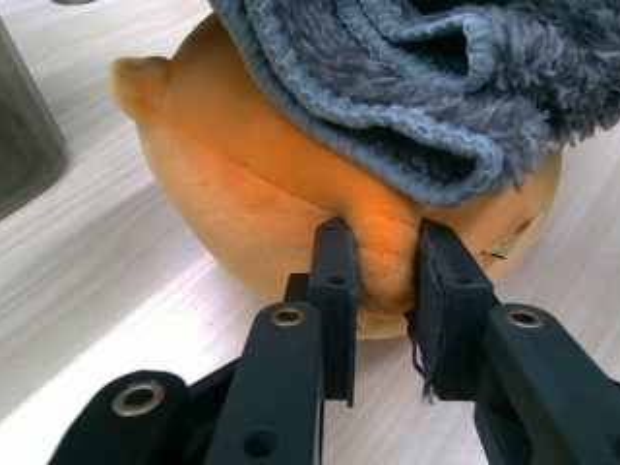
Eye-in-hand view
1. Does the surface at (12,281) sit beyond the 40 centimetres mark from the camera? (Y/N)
N
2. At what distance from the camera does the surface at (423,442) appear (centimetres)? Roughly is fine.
14 centimetres
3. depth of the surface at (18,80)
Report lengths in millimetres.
194 millimetres
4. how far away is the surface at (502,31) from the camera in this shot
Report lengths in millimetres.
83 millimetres
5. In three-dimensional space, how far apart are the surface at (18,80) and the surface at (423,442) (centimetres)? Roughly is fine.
22 centimetres
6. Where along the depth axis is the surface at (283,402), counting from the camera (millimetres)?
52 millimetres
